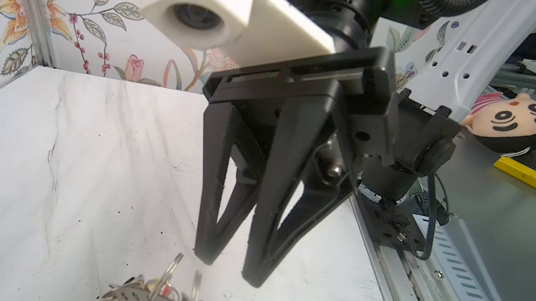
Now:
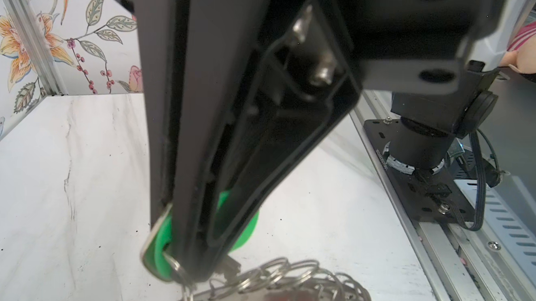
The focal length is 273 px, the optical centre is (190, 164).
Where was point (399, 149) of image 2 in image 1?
[370, 179]
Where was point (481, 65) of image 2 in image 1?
[448, 111]
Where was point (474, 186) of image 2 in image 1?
[427, 222]
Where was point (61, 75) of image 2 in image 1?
[57, 48]
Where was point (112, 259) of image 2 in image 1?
[91, 235]
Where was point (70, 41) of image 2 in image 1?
[73, 15]
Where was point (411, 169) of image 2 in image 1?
[378, 198]
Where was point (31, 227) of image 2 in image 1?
[8, 191]
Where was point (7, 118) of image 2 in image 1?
out of view
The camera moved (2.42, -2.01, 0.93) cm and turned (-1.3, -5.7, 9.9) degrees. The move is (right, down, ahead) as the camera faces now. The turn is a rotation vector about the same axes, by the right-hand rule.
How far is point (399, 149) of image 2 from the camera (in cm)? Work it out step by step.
In image 1: (370, 179)
Lens distortion: small
Corrected for the turn = (370, 179) rotated by (1.3, 5.7, -9.9) degrees = (411, 138)
Disparity in x = 411 - 399 = 12 px
Pixels from centre = 411 - 190 = 221 px
Depth = (focal length * move right - pixels from centre * move ahead) / disparity = (273 * 2.42 - 221 * 0.93) / 12 = (660.66 - 205.53) / 12 = 455.13 / 12 = 37.9 cm
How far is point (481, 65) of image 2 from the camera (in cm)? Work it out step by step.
In image 1: (448, 111)
Lens distortion: small, but non-square pixels can throw off triangulation
Depth ~ 27.6 cm
